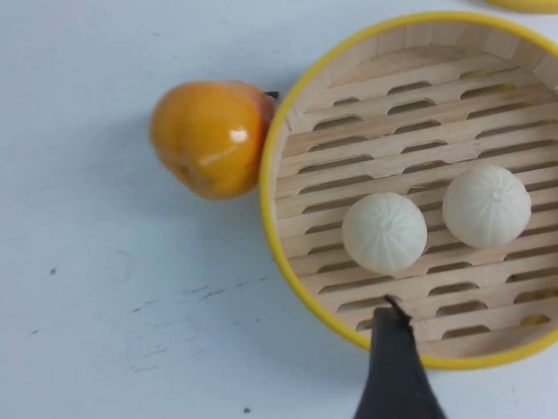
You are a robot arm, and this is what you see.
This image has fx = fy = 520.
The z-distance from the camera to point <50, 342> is thirty-nine centimetres.
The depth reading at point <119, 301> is thirty-nine centimetres.
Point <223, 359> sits thirty-seven centimetres from the camera.
